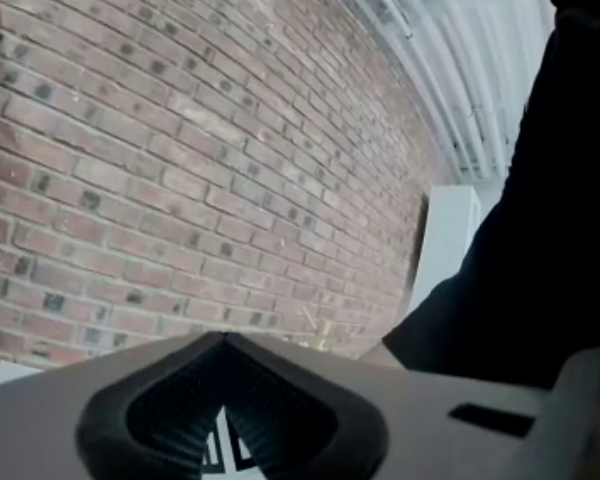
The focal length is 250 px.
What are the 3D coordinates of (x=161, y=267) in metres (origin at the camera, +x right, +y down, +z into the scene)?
(-0.315, 0.070, 0.535)

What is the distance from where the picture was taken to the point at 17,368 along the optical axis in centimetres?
30.0

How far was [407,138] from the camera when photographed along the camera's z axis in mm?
1488

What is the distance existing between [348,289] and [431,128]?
4.880 feet

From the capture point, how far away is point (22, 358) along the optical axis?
316mm

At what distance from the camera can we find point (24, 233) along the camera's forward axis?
30.6 cm

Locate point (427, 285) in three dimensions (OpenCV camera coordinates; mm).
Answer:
(759, 273, 1531)

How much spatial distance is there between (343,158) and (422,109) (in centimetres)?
117.4

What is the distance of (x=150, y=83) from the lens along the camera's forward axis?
44.3 centimetres

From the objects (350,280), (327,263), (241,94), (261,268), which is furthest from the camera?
(350,280)

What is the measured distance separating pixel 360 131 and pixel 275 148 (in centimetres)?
52.0

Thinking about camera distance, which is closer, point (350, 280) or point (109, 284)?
point (109, 284)

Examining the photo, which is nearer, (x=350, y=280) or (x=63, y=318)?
(x=63, y=318)

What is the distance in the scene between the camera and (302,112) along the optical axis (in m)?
0.81

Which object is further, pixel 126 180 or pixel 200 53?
pixel 200 53

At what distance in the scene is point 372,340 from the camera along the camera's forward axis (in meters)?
1.43

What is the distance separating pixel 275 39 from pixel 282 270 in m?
0.76

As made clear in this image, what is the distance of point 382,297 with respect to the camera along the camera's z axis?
142.4 cm

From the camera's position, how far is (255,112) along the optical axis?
672 millimetres

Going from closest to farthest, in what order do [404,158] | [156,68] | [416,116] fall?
[156,68] → [404,158] → [416,116]

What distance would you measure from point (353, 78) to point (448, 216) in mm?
1015

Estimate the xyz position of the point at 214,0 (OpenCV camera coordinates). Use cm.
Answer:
(-19.7, -67.9, 51.8)

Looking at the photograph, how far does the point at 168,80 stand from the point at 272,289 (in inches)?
26.10
